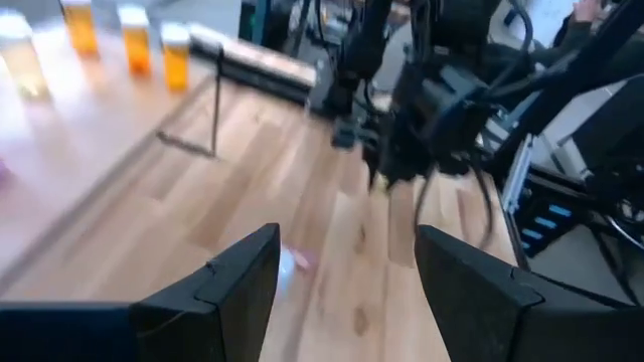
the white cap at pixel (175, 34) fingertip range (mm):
318
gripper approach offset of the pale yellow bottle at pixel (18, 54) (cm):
20
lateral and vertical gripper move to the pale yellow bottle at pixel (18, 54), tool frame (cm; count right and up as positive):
(-27, 6)
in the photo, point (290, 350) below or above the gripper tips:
below
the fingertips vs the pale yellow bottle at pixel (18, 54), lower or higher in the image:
lower
